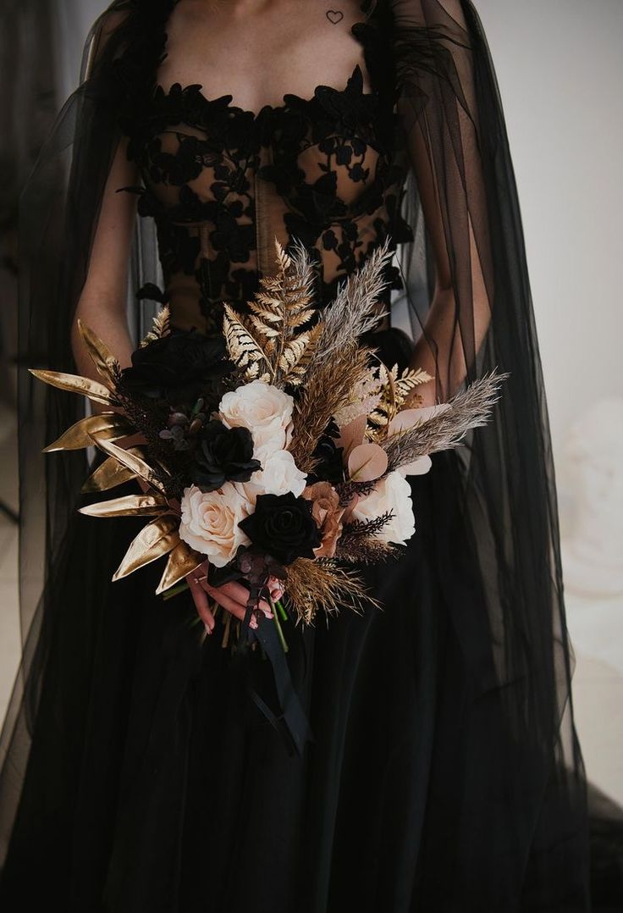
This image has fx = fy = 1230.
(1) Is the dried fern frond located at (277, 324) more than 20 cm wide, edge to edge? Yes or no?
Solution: no
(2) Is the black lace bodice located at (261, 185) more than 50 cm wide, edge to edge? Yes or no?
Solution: no
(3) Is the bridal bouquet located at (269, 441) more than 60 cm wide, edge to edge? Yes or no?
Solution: no
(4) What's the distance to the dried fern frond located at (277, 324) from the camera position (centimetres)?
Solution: 121 cm.
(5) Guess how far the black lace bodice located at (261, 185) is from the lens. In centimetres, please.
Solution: It's about 147 cm away.
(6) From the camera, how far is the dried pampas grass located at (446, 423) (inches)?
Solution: 47 in or so.
